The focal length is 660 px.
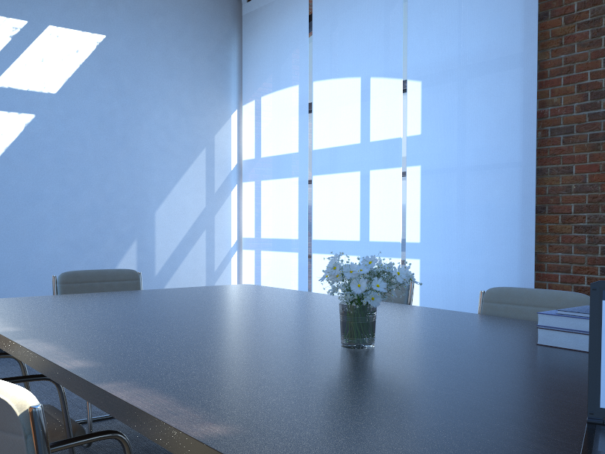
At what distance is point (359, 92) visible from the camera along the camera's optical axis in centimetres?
591

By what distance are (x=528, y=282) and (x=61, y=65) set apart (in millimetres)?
4684

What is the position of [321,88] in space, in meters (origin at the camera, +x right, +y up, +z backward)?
(0.19, 1.32, -6.34)

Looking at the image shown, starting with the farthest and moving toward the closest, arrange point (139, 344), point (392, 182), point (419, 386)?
1. point (392, 182)
2. point (139, 344)
3. point (419, 386)

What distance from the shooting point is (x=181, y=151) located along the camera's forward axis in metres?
7.13

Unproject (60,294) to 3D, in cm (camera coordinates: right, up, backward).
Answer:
(-143, -40, -392)

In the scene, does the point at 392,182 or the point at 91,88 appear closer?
the point at 392,182

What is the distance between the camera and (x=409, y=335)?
90.8 inches

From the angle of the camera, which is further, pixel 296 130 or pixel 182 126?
pixel 182 126

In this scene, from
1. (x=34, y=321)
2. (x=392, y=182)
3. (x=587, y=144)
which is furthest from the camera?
(x=392, y=182)

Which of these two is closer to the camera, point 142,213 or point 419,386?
point 419,386

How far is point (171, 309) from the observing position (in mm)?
3025

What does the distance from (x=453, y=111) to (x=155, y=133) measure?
130 inches

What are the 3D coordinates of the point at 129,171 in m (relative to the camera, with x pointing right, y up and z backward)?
(-1.76, 0.57, -6.78)

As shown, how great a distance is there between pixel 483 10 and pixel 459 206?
56.5 inches

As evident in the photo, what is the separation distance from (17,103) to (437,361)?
543cm

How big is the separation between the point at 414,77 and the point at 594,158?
1696 mm

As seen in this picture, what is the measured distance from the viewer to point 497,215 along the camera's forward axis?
472 cm

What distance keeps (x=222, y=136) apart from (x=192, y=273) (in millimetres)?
1567

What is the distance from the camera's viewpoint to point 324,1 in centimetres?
631

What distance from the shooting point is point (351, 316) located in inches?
80.8

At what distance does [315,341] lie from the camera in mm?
2185

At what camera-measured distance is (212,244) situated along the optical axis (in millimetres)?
7361
